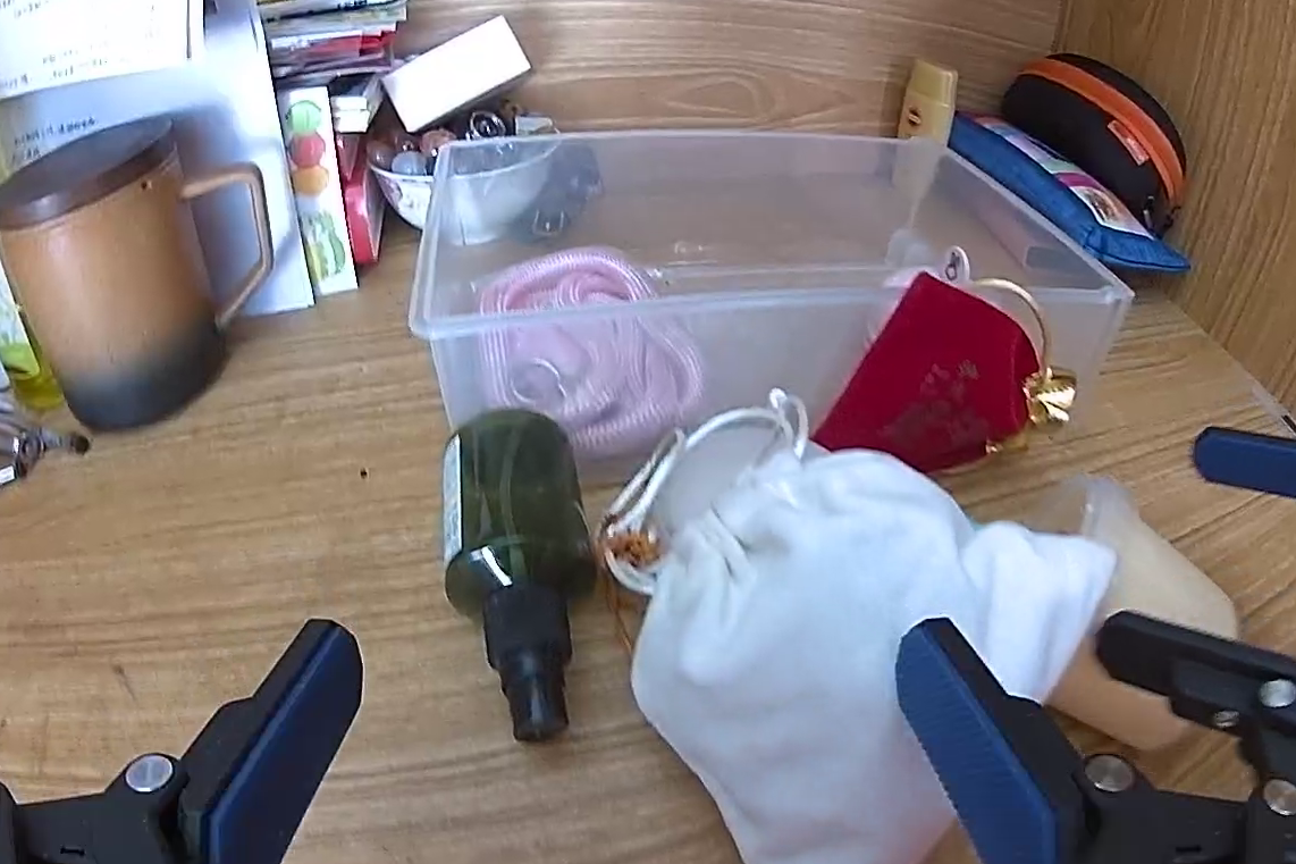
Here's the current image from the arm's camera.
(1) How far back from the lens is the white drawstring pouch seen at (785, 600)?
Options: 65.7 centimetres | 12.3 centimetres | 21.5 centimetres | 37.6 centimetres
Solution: 12.3 centimetres
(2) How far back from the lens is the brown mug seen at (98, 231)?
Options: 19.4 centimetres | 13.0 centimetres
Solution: 19.4 centimetres
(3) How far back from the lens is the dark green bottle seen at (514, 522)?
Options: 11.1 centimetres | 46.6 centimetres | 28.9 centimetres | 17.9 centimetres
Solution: 17.9 centimetres
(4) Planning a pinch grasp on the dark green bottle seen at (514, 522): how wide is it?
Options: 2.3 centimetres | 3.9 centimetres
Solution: 3.9 centimetres
